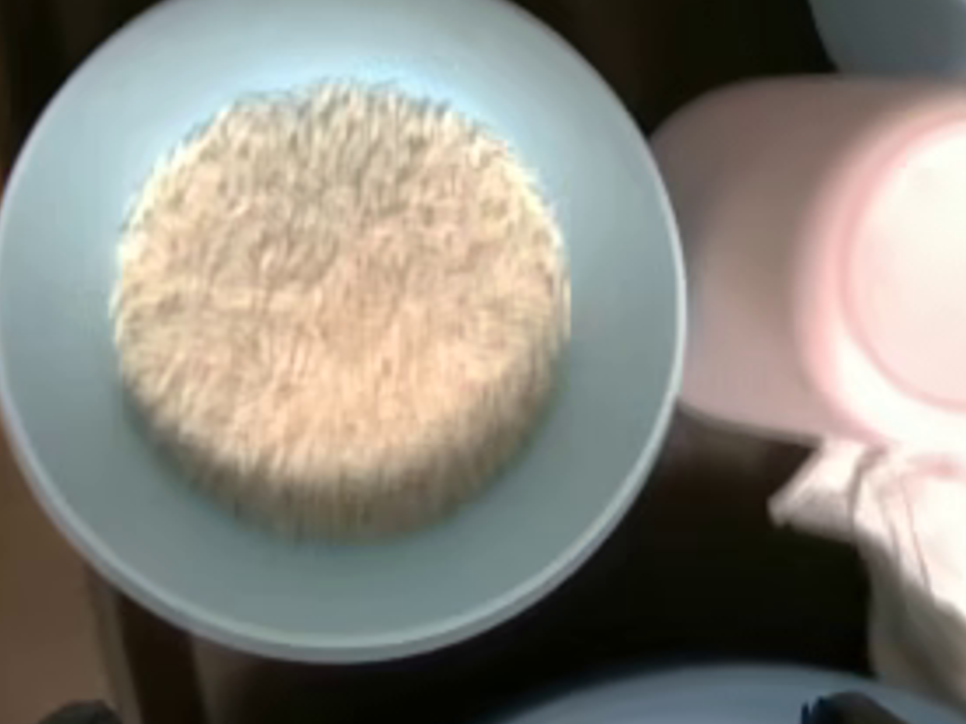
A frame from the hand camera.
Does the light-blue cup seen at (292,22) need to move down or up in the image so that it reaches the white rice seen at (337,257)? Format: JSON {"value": "down"}
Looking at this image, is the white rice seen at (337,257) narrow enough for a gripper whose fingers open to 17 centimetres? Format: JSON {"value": true}
